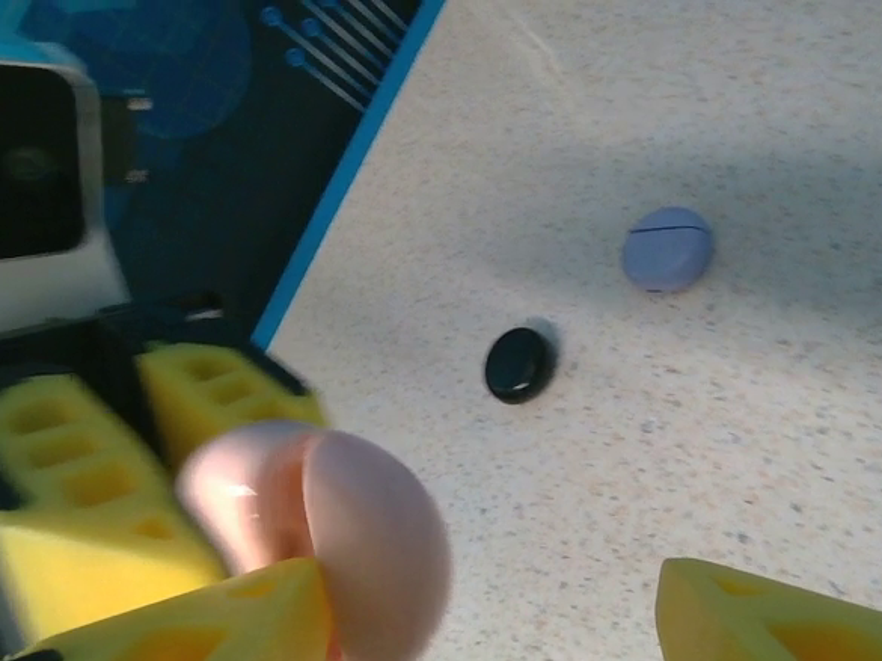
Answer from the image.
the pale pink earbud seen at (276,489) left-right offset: 3.3 centimetres left
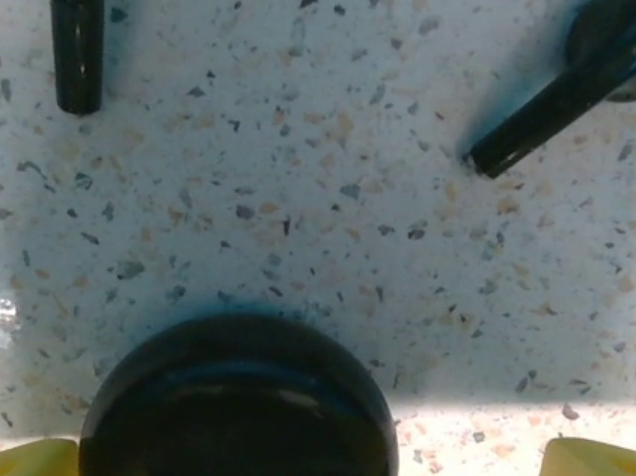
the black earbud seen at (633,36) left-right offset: 4.0 centimetres right
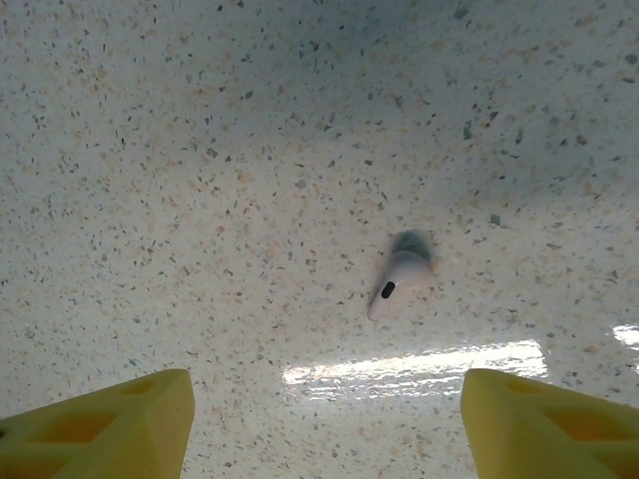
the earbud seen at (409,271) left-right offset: 3.0 centimetres right
